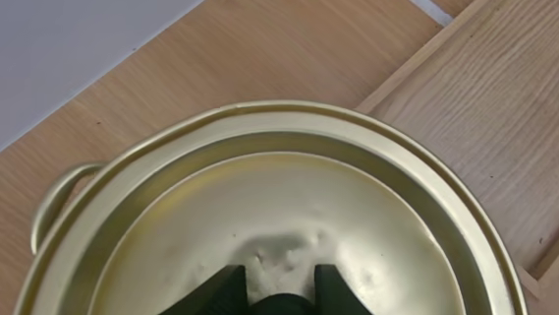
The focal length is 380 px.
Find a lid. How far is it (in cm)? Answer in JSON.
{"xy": [280, 189], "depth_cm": 14.5}
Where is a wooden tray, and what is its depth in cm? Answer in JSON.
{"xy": [514, 94], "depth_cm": 27.4}
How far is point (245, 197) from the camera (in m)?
0.144
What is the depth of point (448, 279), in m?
0.142
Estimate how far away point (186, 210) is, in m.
0.142
